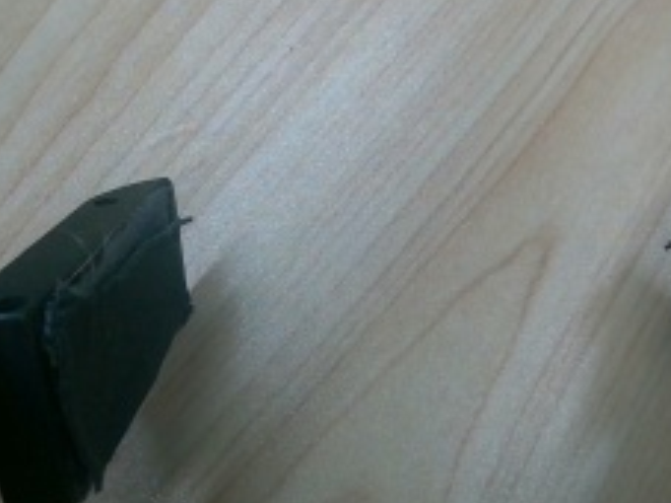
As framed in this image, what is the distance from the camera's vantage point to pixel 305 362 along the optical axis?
0.101 meters

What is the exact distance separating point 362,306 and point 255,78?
0.161 ft

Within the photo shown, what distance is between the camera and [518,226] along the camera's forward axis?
0.349 ft

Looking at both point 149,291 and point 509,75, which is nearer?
point 149,291

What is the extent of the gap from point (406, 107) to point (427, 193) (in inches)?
0.71

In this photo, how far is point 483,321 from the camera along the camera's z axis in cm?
10.1

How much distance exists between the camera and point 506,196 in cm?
10.9

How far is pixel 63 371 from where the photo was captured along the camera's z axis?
66mm

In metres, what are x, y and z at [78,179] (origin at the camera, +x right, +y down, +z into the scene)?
(-0.045, -0.013, 0.116)

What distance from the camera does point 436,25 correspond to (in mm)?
123

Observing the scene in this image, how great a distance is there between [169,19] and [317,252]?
5.9cm

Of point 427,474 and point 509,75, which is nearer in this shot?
point 427,474

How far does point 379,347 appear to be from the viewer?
0.101m

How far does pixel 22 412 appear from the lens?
0.218ft

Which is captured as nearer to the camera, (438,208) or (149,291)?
(149,291)

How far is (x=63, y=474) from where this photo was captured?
0.227ft

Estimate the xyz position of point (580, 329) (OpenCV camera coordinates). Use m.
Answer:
(0.039, 0.012, 0.099)

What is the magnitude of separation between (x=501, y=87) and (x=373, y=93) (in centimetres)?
2.4

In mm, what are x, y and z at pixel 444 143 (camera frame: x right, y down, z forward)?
(20, -19, 113)

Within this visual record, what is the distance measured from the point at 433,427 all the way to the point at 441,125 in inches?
2.08

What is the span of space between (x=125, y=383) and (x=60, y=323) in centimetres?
1.5
